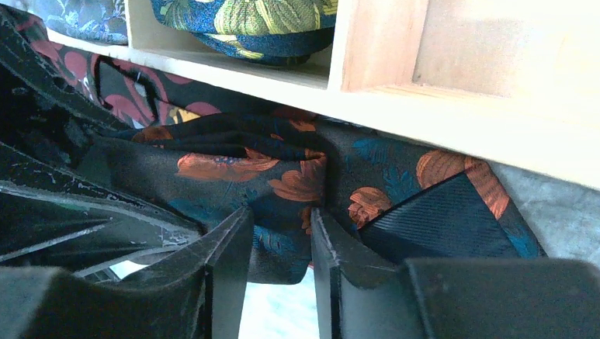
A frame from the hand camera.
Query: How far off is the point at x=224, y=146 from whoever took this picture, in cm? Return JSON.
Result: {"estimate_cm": 14.2}
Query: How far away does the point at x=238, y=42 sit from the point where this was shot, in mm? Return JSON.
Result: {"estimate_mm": 103}
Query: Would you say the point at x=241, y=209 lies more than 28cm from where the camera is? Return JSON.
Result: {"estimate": false}
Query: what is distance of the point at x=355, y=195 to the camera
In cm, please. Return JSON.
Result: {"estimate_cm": 13.6}
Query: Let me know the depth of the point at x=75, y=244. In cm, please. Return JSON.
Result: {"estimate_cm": 14.8}
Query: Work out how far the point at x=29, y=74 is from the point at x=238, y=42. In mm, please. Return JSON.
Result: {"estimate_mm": 94}
